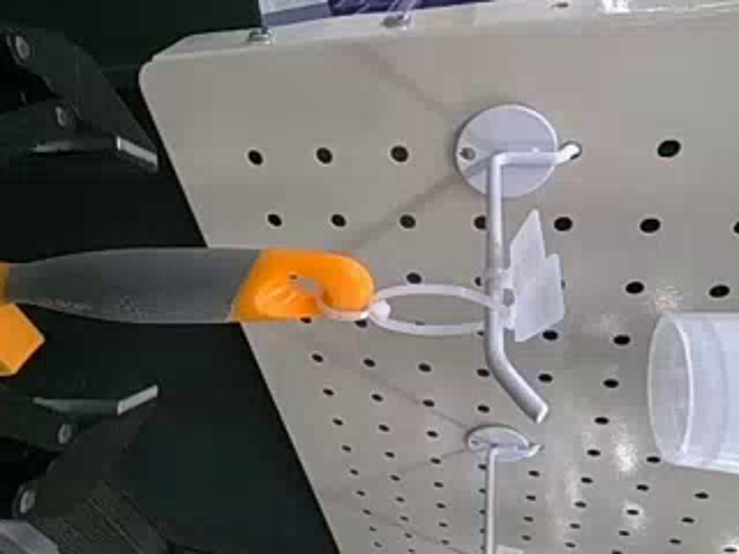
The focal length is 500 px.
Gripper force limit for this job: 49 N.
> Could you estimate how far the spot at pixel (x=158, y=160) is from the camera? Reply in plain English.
Roughly 23.3 cm.
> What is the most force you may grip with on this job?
I may grip with at most 49 N.
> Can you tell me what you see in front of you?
A tool with an orange and grey handle is looped by a white plastic tie to a metal hook on a pale pegboard, with a clear plastic container at the right.
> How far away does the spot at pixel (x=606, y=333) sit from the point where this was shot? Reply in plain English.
Roughly 21.0 cm from the viewpoint.
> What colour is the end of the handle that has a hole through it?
Orange
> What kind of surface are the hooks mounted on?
A pale perforated pegboard
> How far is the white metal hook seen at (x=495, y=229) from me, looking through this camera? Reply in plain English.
13.6 cm.
